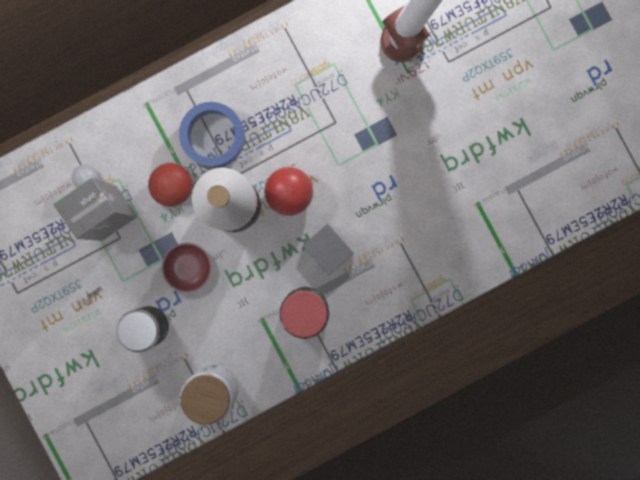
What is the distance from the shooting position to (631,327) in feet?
7.615

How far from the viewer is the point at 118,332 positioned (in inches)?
67.70

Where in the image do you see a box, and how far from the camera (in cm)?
[328, 249], 181.9 cm

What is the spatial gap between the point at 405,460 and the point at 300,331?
0.625m

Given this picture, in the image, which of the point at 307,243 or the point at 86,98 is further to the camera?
the point at 86,98

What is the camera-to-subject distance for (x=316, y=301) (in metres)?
1.697

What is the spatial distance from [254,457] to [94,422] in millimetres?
867

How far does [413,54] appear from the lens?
1.814m

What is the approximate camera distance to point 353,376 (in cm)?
265.5

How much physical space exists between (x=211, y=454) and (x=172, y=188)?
1050mm

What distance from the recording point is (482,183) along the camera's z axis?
1845 mm

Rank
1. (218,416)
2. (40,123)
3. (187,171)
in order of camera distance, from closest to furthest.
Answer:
(218,416) → (187,171) → (40,123)

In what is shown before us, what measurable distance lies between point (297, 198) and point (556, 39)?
502 millimetres

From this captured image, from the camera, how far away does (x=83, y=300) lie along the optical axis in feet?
6.044

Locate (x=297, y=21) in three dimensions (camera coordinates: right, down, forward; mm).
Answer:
(-37, -357, 1849)

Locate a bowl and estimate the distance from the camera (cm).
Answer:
(186, 267), 183.9 cm

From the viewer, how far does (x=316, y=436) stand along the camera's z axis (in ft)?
8.704

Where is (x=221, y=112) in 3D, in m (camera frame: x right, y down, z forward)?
(-0.157, -0.203, 1.800)

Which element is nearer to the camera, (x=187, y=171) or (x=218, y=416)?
(x=218, y=416)
